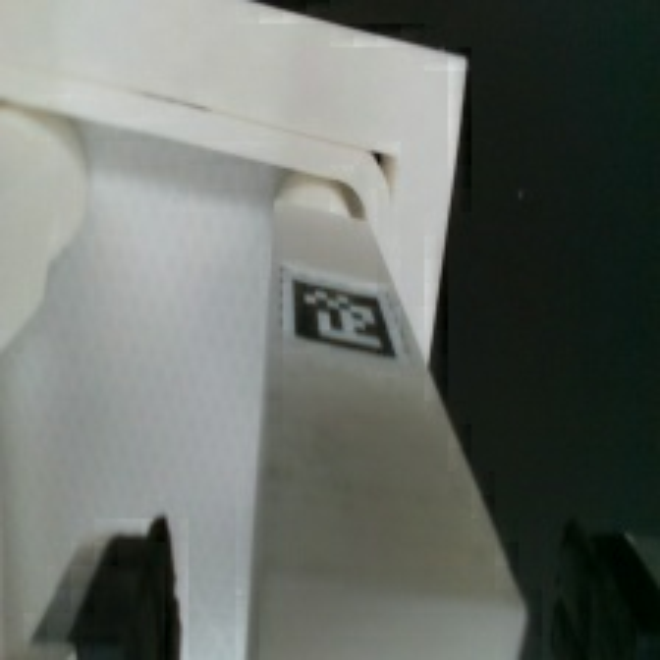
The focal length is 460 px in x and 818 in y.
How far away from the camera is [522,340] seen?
0.684 feet

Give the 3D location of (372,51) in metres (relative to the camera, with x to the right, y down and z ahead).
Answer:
(0.012, -0.050, 0.152)

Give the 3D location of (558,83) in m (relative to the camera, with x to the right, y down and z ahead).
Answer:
(0.090, -0.054, 0.187)

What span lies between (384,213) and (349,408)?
0.093m

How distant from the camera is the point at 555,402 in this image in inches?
8.51

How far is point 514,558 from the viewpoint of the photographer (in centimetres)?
23.3

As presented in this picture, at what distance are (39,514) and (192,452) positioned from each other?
69 millimetres

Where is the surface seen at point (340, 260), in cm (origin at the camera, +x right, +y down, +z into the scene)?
(0.1, -1.0, 12.5)

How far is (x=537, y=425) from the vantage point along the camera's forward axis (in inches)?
8.59

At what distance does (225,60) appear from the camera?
149 millimetres

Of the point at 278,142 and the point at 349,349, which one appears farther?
the point at 278,142

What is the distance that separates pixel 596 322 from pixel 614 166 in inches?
1.55

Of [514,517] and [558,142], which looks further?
[514,517]

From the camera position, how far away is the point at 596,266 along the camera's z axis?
8.04 inches

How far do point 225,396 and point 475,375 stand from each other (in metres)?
0.111

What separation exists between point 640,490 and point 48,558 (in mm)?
280

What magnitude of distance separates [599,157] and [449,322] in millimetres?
72

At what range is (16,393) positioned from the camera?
19.2cm

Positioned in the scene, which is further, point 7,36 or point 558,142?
point 558,142

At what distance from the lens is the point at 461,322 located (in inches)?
8.03

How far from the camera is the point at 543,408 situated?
0.216 meters

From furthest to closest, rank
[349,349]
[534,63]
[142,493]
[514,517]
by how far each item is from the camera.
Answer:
[514,517] → [142,493] → [534,63] → [349,349]

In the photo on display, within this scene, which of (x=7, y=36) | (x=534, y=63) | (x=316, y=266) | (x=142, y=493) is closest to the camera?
(x=316, y=266)
